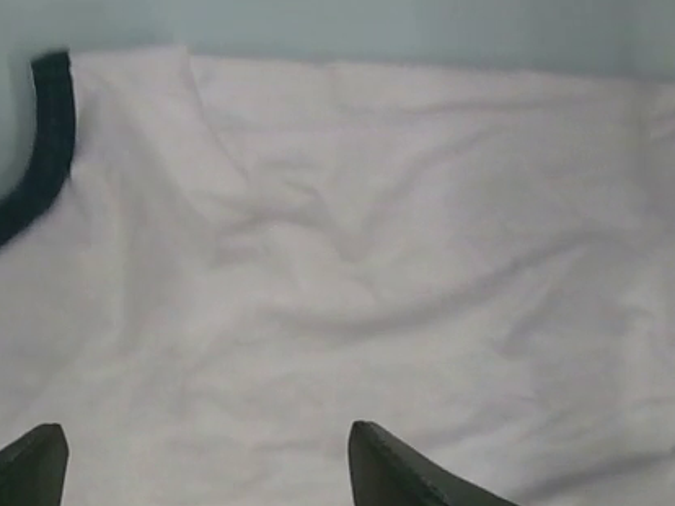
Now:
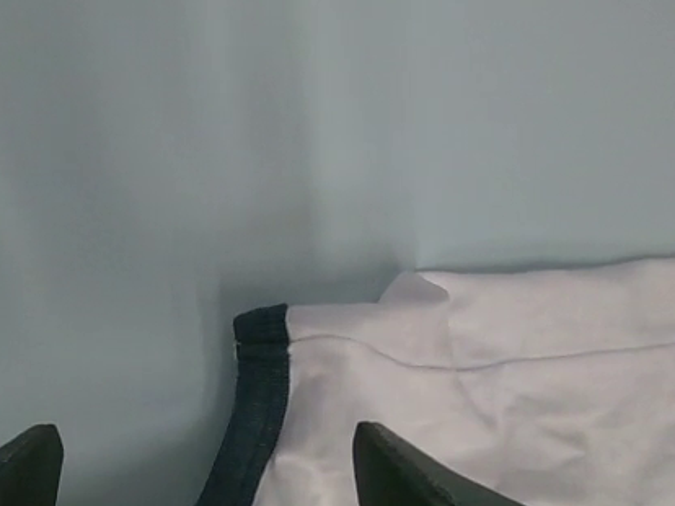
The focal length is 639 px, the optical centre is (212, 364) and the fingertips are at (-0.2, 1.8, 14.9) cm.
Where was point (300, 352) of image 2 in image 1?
[80, 77]
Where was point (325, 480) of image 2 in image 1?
[112, 195]
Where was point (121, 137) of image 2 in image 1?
out of view
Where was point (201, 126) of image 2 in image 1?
out of view
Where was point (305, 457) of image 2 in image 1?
[95, 170]
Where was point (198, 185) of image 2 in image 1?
out of view
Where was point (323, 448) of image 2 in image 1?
[109, 166]
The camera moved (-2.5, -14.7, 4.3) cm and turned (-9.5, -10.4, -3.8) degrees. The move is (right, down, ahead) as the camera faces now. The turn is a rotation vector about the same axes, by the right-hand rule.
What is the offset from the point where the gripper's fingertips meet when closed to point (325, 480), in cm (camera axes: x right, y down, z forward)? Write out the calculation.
Match in image 1: (112, 195)
Lens distortion: small
Without the rotation = (112, 195) rotated by (9.5, 10.4, 3.8) degrees = (242, 75)
Shift in y = 75 - 480 = -405 px
Pixels from centre = 75 - 364 = -289 px
Depth = (focal length × move down - pixels from centre × move ahead) / shift = (639 × (-14.7) - (-289) × 4.3) / (-405) = (-9393.3 - (-1242.7)) / (-405) = -8150.6 / (-405) = 20.1 cm
Right of the camera = (x - centre x) × depth / focal length = (325 - 212) × 20.1 / 639 = 3.6 cm
Down from the camera = (y - centre y) × depth / focal length = (480 - 364) × 20.1 / 639 = 3.6 cm
From the fingertips = (right, down, depth) - fingertips = (3.6, 3.6, 20.1) - (-0.2, 1.8, 14.9) = (3.8, 1.8, 5.2) cm
Is that point where the fingertips would close? no
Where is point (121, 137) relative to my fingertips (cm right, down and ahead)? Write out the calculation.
Match in image 1: out of view, so can't triangulate
Depth by eye ≈ 18.4 cm
Right of the camera = (x - centre x) × depth / focal length = (121 - 212) × 18.4 / 639 = -2.6 cm
Down from the camera = (y - centre y) × depth / focal length = (137 - 364) × 18.4 / 639 = -6.5 cm
From the fingertips = (right, down, depth) - fingertips = (-2.6, -6.5, 18.4) - (-0.2, 1.8, 14.9) = (-2.4, -8.3, 3.5) cm
Is that point where the fingertips would close? no
